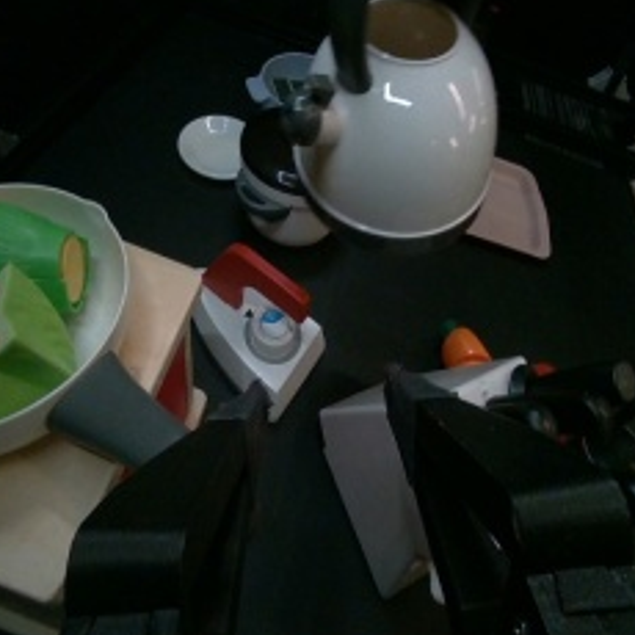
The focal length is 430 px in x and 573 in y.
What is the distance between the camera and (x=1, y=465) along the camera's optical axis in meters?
0.21

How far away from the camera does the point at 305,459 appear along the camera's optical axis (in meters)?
0.35

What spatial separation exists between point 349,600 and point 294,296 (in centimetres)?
17.3

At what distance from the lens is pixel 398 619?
30.2 centimetres

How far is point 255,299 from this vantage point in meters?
0.38

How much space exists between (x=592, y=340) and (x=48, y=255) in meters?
0.52

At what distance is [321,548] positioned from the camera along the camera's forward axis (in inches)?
12.70

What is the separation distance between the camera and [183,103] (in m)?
0.59

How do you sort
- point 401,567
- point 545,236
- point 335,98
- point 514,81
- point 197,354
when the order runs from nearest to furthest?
point 335,98, point 401,567, point 197,354, point 545,236, point 514,81

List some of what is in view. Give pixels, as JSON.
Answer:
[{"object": "pale board", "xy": [75, 523]}]

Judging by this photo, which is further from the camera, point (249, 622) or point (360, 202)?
point (249, 622)

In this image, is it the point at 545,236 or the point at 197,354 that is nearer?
the point at 197,354

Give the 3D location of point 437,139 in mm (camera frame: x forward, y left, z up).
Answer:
(196, -54, 60)

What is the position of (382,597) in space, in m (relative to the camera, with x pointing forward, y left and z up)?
(0.307, -0.047, -0.151)

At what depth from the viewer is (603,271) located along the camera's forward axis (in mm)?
551

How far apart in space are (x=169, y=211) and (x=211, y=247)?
2.44 inches

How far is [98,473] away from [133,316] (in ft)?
0.24

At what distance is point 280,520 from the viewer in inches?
12.88
